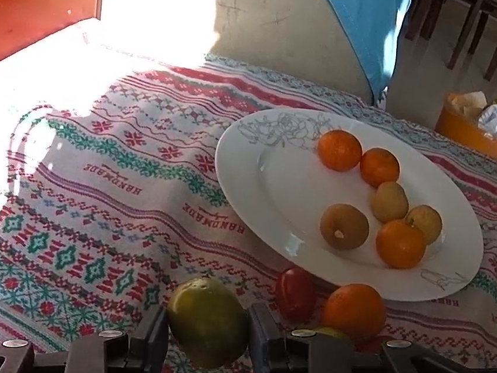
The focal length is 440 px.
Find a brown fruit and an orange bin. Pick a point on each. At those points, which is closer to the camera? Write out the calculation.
Brown fruit: pixel (345, 226), depth ≈ 24.2 cm
Orange bin: pixel (452, 125), depth ≈ 75.1 cm
Comparison: 24.2 < 75.1
Closer to the camera: brown fruit
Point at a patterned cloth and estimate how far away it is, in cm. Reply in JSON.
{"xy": [48, 200], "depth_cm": 24.4}
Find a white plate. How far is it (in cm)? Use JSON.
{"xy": [276, 184], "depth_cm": 29.3}
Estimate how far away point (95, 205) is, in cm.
24.5
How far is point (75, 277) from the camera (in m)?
0.209
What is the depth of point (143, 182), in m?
0.273
